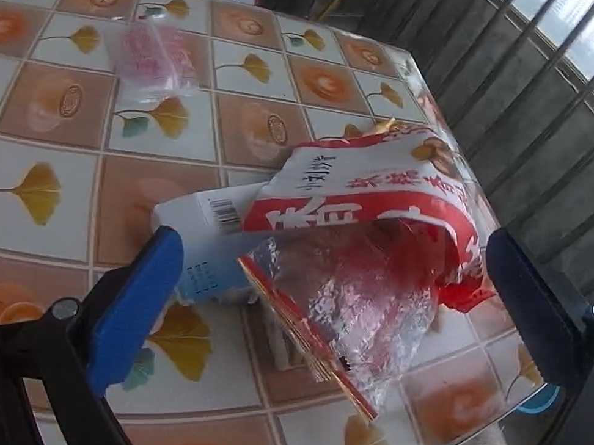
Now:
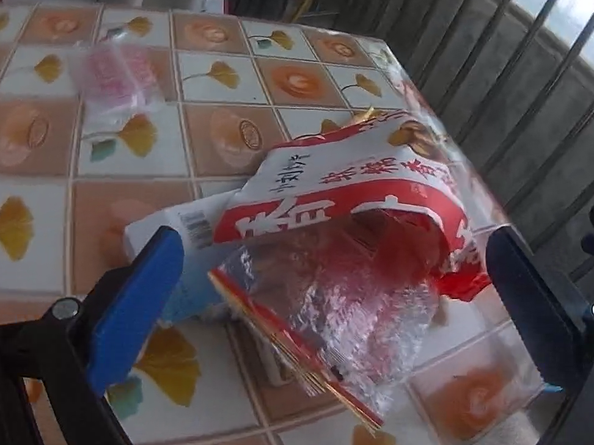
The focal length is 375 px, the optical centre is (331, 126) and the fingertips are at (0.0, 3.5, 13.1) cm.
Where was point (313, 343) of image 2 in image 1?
[326, 334]
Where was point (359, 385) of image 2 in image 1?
[360, 377]
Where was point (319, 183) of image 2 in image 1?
[346, 186]
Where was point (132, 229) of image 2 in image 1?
[162, 209]
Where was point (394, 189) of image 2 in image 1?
[416, 201]
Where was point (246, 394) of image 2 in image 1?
[252, 375]
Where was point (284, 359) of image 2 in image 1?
[298, 345]
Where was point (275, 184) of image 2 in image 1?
[302, 181]
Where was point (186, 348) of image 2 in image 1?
[200, 327]
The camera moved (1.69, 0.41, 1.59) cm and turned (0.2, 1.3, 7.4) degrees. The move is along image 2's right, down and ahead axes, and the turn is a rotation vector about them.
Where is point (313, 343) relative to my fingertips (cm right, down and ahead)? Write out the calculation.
In image 1: (326, 334)
Lens distortion: too large to triangulate
Depth by eye ≈ 16.5 cm
Right of the camera ≈ -0.9 cm
Down from the camera ≈ 10.9 cm
From the fingertips = (right, down, depth) − fingertips = (-0.9, 10.9, 16.5) − (0.0, 3.5, 13.1) = (-0.9, 7.4, 3.4) cm
Between the fingers? no
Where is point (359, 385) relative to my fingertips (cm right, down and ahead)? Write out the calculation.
In image 1: (360, 377)
Lens distortion: too large to triangulate
Depth by eye ≈ 16.5 cm
Right of the camera ≈ 1.5 cm
Down from the camera ≈ 13.8 cm
From the fingertips = (right, down, depth) − fingertips = (1.5, 13.8, 16.5) − (0.0, 3.5, 13.1) = (1.5, 10.3, 3.4) cm
Between the fingers? no
